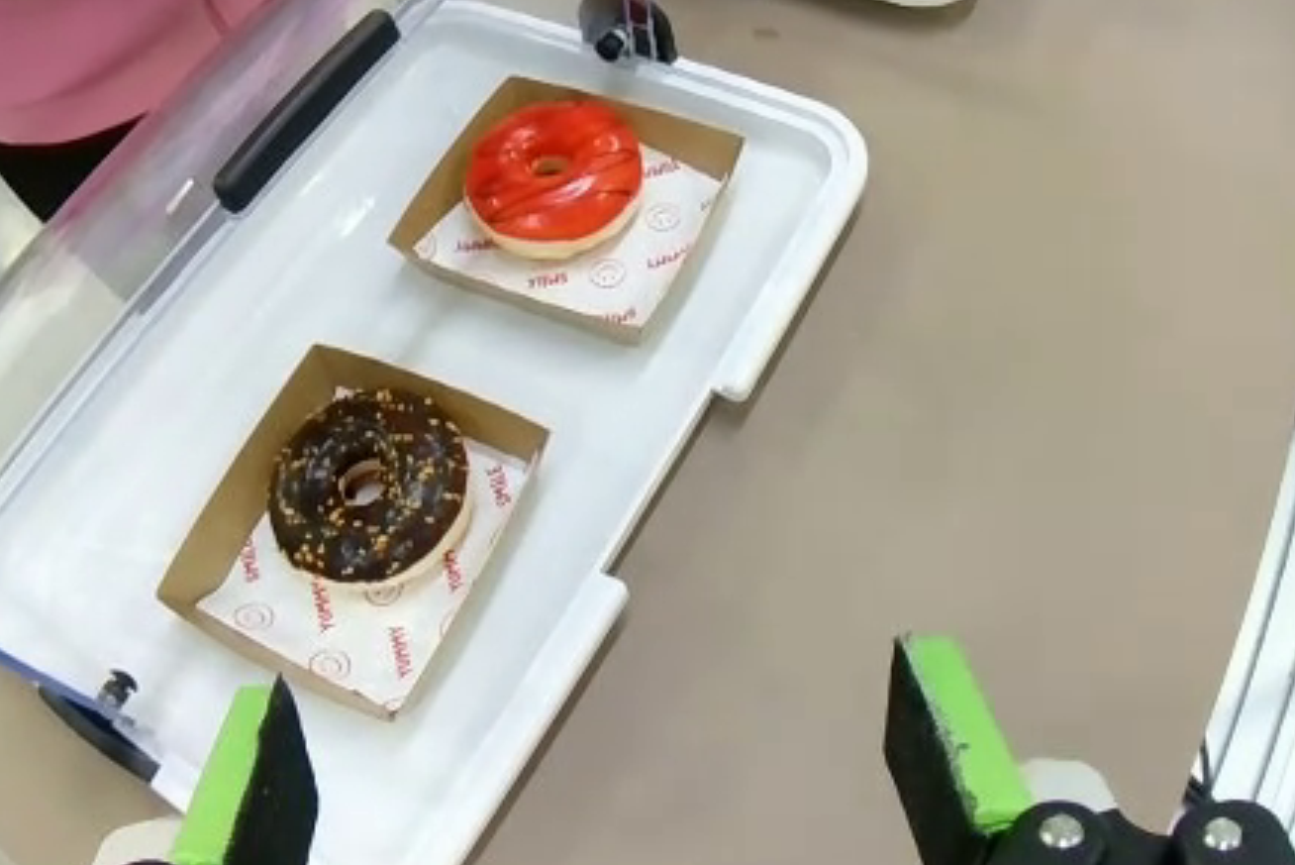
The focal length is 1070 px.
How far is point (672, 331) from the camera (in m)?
0.509
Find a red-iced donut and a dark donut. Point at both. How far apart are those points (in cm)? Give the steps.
Red-iced donut: at (556, 173), depth ≈ 53.7 cm
Dark donut: at (384, 441), depth ≈ 46.9 cm
Gap in the image plane ≈ 15.0 cm
Depth gap = 53.7 − 46.9 = 6.8 cm
Distance = √(gap in the image plane² + depth gap²) = √(15.0² + 6.8²) = 16.5 cm
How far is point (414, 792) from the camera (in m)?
0.412
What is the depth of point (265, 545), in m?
0.475
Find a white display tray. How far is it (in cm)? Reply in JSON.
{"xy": [63, 554], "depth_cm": 49.6}
